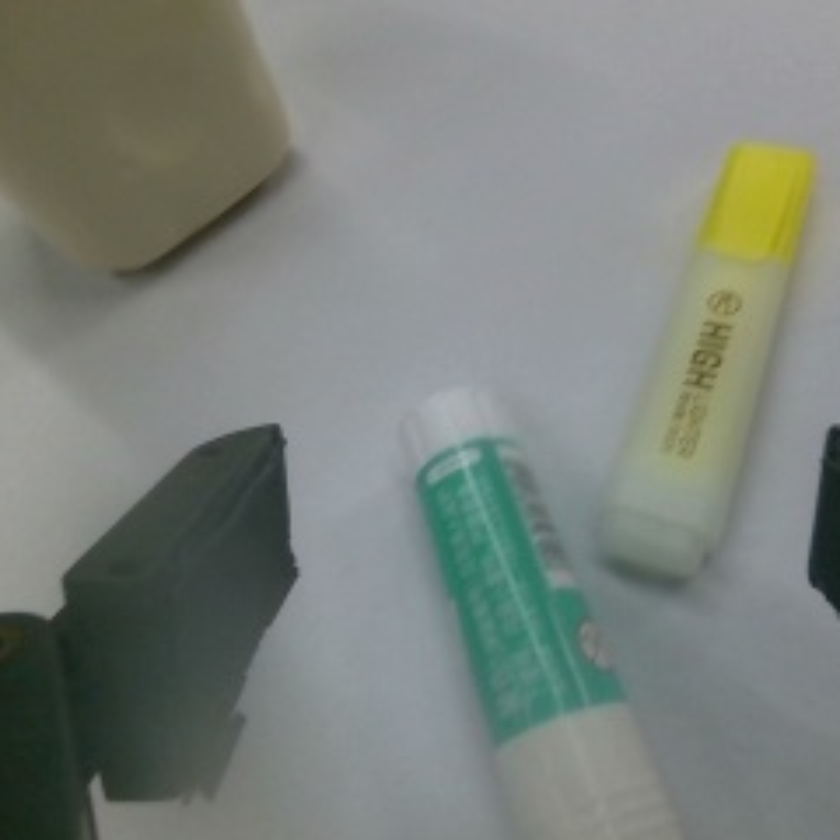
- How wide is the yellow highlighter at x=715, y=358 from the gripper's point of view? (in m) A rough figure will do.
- Approx. 0.02 m
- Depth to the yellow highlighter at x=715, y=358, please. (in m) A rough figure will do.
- Approx. 0.17 m
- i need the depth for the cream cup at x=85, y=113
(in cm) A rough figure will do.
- Approx. 19 cm
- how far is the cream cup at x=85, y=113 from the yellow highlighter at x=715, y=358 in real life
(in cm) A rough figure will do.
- Approx. 16 cm
